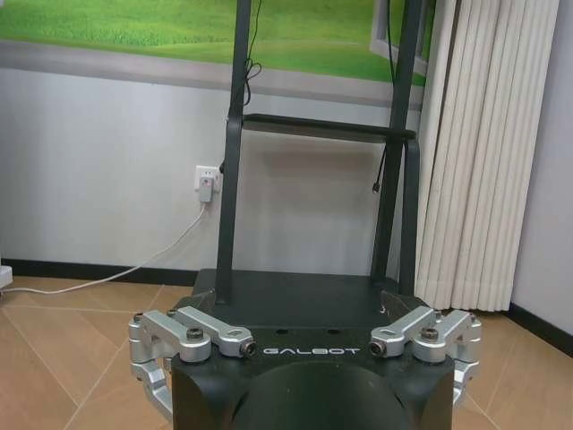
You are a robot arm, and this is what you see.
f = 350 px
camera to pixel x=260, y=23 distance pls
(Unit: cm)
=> 115.0 centimetres
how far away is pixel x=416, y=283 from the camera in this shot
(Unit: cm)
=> 117.9 centimetres
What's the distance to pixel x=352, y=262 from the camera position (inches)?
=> 51.6 inches
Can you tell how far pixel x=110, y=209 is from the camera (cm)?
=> 121.3 centimetres
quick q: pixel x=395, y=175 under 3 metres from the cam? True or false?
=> true
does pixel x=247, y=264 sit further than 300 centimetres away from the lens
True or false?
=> false
